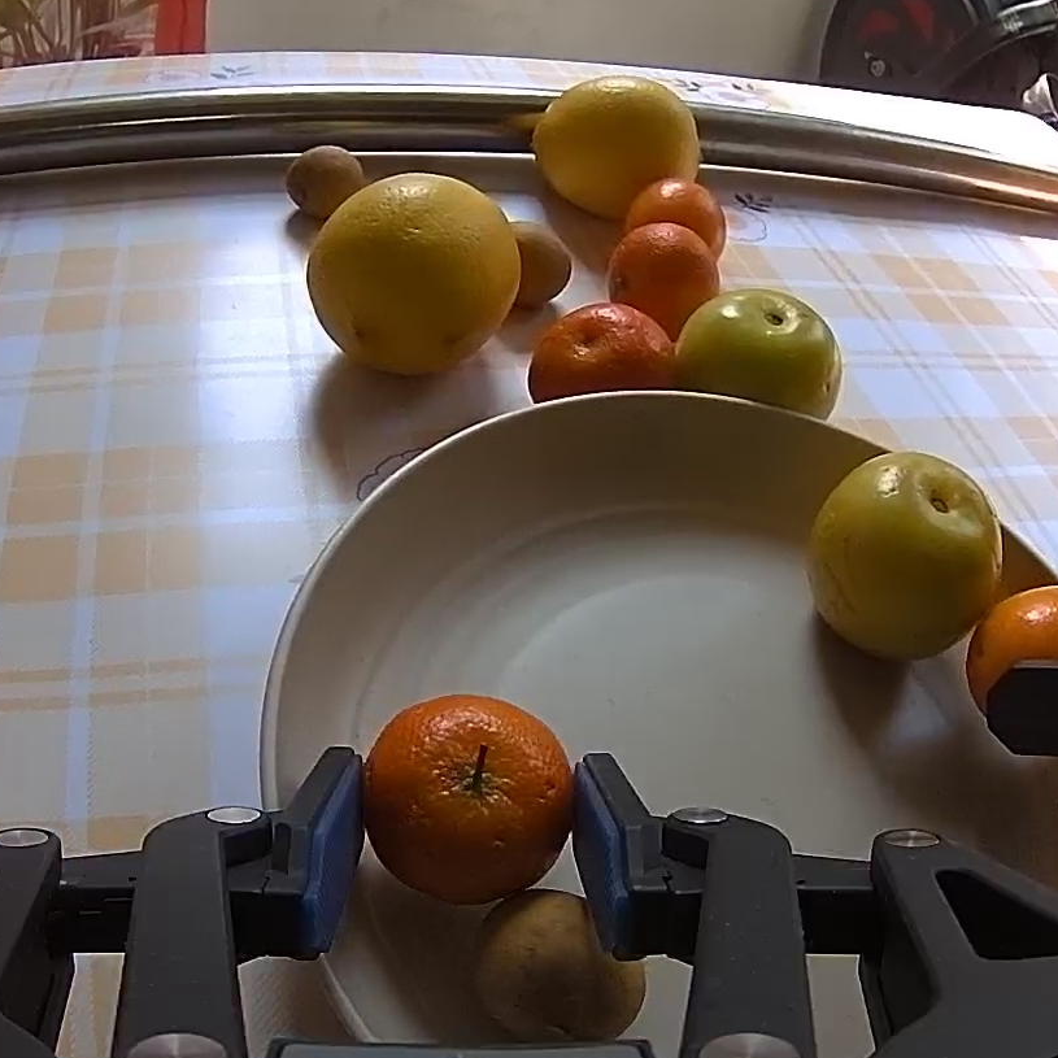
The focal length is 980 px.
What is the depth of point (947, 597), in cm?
19.0
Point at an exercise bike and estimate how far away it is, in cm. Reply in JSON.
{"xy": [975, 4], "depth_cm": 102.5}
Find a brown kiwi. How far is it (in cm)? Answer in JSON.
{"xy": [557, 970], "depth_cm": 13.7}
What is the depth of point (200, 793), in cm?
18.1
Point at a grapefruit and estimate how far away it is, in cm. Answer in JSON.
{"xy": [414, 271], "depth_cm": 24.1}
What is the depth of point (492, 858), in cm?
13.7
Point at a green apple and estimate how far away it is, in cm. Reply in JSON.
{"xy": [760, 353], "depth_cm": 24.3}
